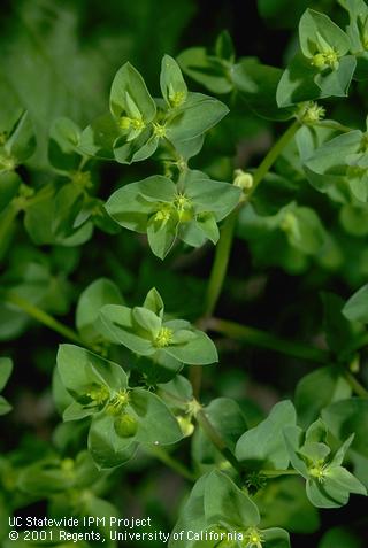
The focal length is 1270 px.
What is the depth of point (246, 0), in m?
0.259
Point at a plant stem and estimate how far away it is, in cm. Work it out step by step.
Location: (229, 237)
Edges: (194, 395), (296, 120)
Size in the image = sqrt((296 - 194)**2 + (395 - 120)**2) = 293 px
Real size ~ 5.0 cm
Distance = focal length * real size / size in the image = 1270 * 5.0 / 293 = 21.7 cm
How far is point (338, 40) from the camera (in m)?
0.184
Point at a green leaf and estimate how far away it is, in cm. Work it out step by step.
Location: (139, 201)
Edges: (113, 217), (171, 182)
Size in the image = sqrt((171 - 113)**2 + (217 - 182)**2) = 68 px
Real size ~ 1.0 cm
Distance = focal length * real size / size in the image = 1270 * 1.0 / 68 = 18.7 cm
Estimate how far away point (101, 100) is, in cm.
26.3
